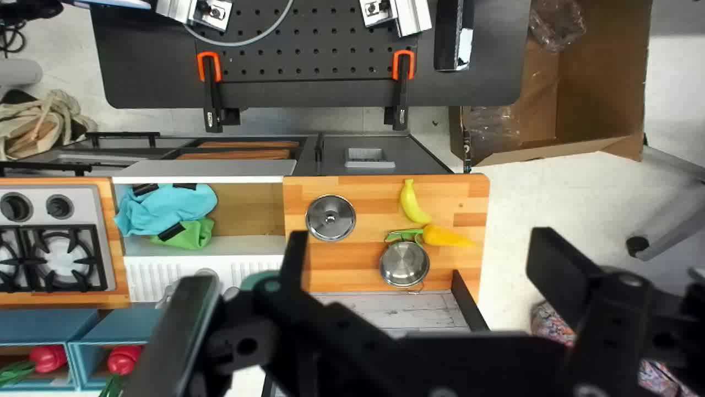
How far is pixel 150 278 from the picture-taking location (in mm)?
825

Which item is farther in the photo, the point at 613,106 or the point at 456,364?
the point at 613,106

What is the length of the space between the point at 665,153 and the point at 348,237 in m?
1.150

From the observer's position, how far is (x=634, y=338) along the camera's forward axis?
8.7cm

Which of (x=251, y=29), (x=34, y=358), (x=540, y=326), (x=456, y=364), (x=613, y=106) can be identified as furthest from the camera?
(x=540, y=326)

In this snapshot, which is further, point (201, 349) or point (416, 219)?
point (416, 219)

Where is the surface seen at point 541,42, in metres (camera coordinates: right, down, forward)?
(0.532, -0.441, 1.138)

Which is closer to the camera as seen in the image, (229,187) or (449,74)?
(449,74)

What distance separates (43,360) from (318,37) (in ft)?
2.400

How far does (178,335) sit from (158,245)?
83.4 centimetres

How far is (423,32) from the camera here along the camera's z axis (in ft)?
1.795

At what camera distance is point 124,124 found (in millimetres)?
1288

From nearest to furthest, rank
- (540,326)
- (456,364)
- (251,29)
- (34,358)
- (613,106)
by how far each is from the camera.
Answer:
(456,364)
(251,29)
(34,358)
(613,106)
(540,326)

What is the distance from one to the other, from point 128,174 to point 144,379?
816 mm

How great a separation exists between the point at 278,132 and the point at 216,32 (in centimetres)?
71.8

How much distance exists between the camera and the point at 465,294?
0.724 metres

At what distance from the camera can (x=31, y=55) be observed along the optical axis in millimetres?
1211

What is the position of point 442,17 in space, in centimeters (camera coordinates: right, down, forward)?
(11.8, -23.9, 53.2)

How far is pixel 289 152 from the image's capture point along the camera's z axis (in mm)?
1032

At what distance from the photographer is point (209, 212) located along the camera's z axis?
2.721ft

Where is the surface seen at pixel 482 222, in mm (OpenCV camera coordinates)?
(248, 45, 766)

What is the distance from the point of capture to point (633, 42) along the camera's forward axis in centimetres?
91.9
